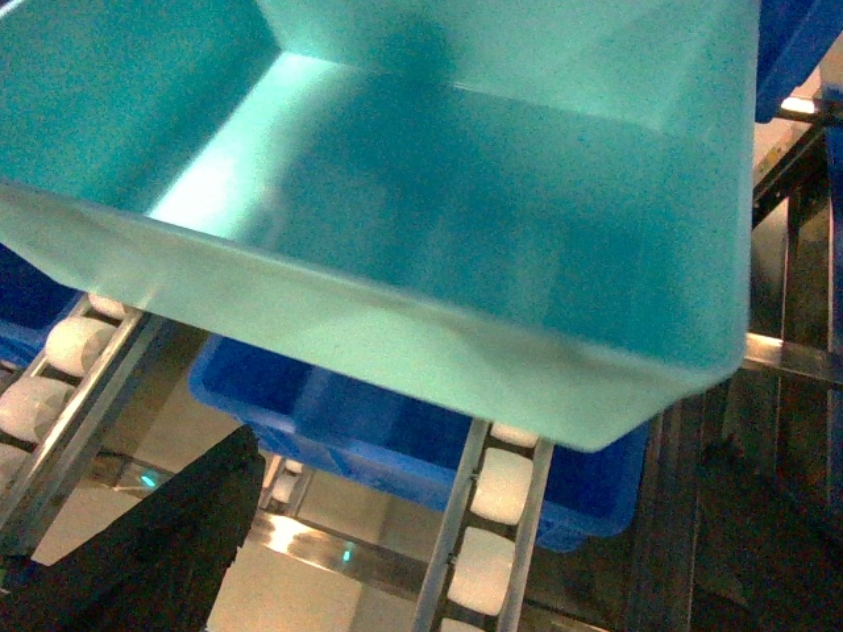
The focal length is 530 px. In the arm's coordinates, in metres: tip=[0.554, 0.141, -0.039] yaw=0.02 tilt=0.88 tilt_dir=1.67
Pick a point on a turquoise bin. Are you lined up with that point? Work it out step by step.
Turquoise bin: pixel (466, 207)
Going straight down, the gripper lands at: (488, 485)
Offset right in the image ≈ -0.010 m
Offset up in the image ≈ 0.157 m
Image right, in the arm's axes = (cos(yaw), sin(yaw)) = (cos(0.02), sin(0.02)) = (1.000, 0.020)
Image up, in the arm's axes = (-sin(yaw), cos(yaw)) = (-0.020, 1.000)
Move = offset right × image right + offset up × image up = -0.010 × (1.000, 0.020) + 0.157 × (-0.020, 1.000) = (-0.013, 0.157) m
Goal = tip + move = (0.554, 0.141) + (-0.013, 0.157) = (0.541, 0.298) m
Length of the move = √((-0.013)² + 0.157²) = 0.158 m
Lined up (within 0.02 m)? 0.158 ≥ 0.02, so no
